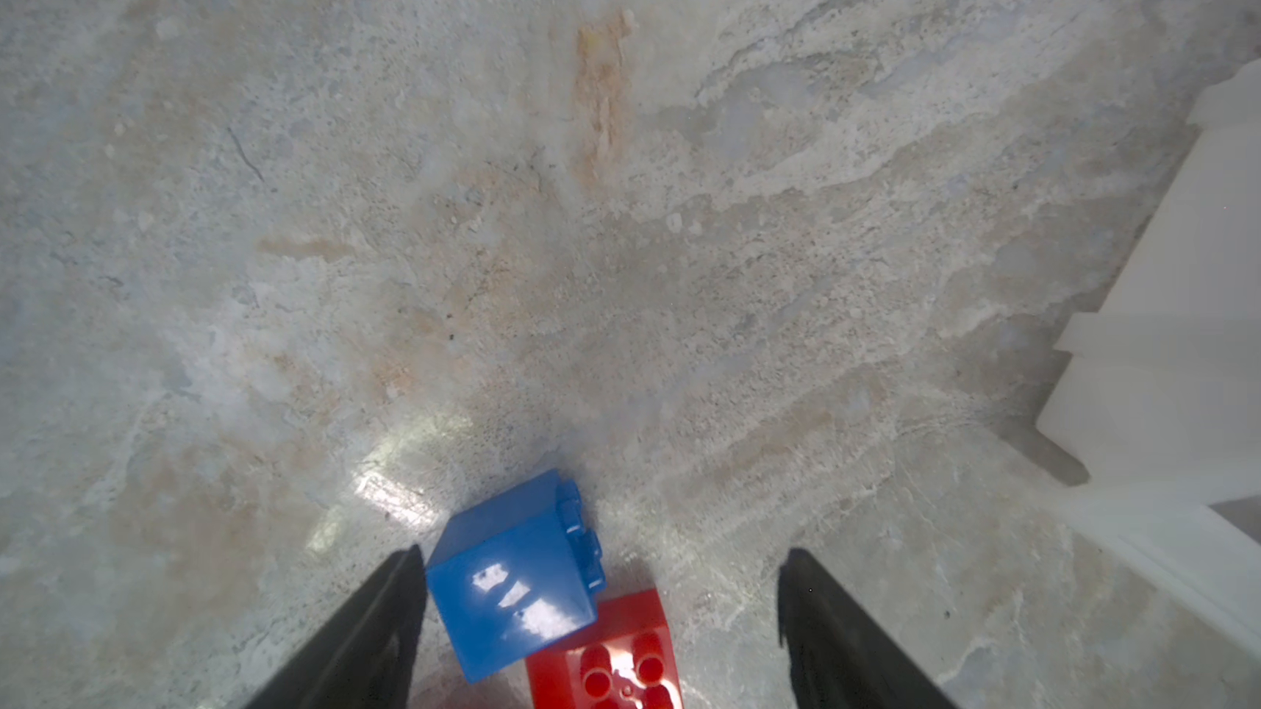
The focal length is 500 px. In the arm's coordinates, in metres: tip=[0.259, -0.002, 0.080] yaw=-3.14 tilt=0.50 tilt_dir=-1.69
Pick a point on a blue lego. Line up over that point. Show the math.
Blue lego: at (517, 574)
Spot straight below the gripper: (582, 460)
Offset right in the image ≈ -0.018 m
Offset up in the image ≈ -0.019 m
Image right, in the arm's axes = (cos(yaw), sin(yaw)) = (cos(-3.14), sin(-3.14)) = (-1.000, -0.002)
Image up, in the arm's axes = (-sin(yaw), cos(yaw)) = (0.002, -1.000)
Move = offset right · image right + offset up · image up = -0.018 · (-1.000, -0.002) + (-0.019) · (0.002, -1.000) = (0.018, 0.019) m
New position = tip + move = (0.259, -0.002) + (0.018, 0.019) = (0.277, 0.017) m
Distance to move = √(0.018² + 0.019²) = 0.026 m
Lined up to begin with (within 0.02 m)? 0.026 ≥ 0.02, so no
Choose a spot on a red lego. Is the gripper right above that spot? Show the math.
Red lego: at (605, 661)
Spot straight below the gripper: (582, 460)
Offset right in the image ≈ 0.007 m
Offset up in the image ≈ -0.051 m
Image right, in the arm's axes = (cos(yaw), sin(yaw)) = (cos(-3.14), sin(-3.14)) = (-1.000, -0.002)
Image up, in the arm's axes = (-sin(yaw), cos(yaw)) = (0.002, -1.000)
Move = offset right · image right + offset up · image up = 0.007 · (-1.000, -0.002) + (-0.051) · (0.002, -1.000) = (-0.007, 0.051) m
New position = tip + move = (0.259, -0.002) + (-0.007, 0.051) = (0.252, 0.049) m
Distance to move = √((-0.007)² + 0.051²) = 0.051 m
Lined up (within 0.02 m)? 0.051 ≥ 0.02, so no
